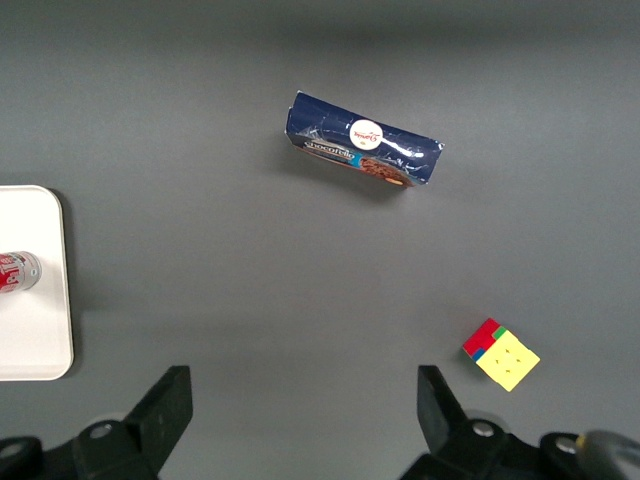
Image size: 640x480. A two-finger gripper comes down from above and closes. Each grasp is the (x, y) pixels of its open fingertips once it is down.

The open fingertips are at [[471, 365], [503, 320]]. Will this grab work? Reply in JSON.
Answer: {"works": true}

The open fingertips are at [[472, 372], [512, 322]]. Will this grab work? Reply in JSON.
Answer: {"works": true}

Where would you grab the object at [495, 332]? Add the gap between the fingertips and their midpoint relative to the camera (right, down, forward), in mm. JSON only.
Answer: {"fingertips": [[489, 385], [510, 320]], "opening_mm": 89, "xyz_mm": [224, 144, 489]}

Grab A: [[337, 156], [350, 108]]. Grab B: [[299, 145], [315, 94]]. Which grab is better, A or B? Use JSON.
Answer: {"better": "A", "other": "off_balance"}

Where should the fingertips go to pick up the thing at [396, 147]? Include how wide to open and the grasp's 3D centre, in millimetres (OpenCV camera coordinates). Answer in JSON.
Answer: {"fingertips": [[353, 165], [371, 114]], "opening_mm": 56, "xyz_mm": [40, -106, 405]}

